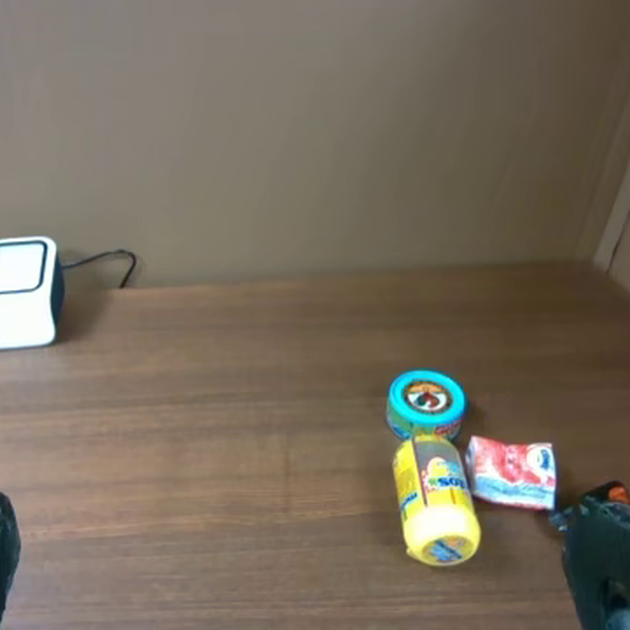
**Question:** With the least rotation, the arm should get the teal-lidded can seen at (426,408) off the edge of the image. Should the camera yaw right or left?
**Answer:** Left

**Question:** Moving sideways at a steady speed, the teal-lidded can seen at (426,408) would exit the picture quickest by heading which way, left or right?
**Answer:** Right

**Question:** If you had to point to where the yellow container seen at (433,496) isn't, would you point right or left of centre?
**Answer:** Left

